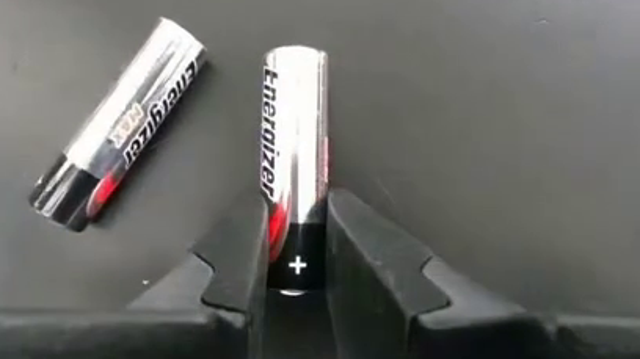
Operator: Jaw opening for the battery at column 76, row 187?
Robot: About 0.012 m, judging by the image.
Operator: How long is the battery at column 76, row 187?
Robot: Roughly 0.046 m at its longest.
Operator: Depth estimate for the battery at column 76, row 187, please.
Robot: Roughly 0.101 m.
